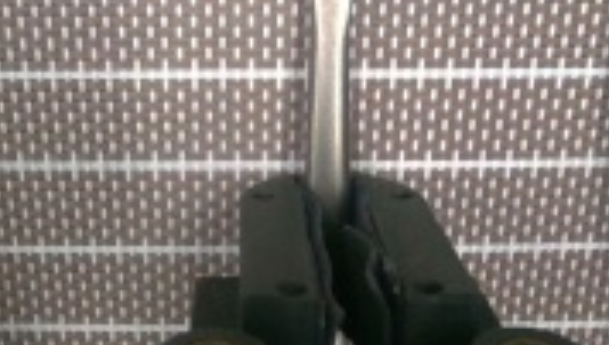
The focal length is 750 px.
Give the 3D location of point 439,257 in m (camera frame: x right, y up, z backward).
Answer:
(0.014, -0.009, -0.077)

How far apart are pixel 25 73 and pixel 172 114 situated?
0.068ft

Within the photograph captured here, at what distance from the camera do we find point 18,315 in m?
0.111

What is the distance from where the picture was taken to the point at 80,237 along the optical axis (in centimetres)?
10.7

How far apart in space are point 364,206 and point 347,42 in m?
0.025

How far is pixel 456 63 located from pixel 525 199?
0.074 feet

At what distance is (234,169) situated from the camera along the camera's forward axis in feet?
0.345

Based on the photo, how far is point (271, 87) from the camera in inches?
4.01

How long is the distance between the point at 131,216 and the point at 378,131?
0.037 metres

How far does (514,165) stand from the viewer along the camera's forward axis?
107 mm

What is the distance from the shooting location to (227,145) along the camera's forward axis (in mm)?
104

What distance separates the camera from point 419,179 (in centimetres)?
10.7

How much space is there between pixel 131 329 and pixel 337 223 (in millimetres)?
42

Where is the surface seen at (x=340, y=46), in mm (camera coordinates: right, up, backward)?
(5, 17, -99)

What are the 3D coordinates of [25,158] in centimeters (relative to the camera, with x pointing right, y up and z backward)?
(-4.0, 0.2, -10.3)

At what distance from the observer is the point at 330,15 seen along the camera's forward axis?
98 mm

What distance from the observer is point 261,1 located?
9.8 centimetres

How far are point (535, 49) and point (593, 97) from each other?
11 mm
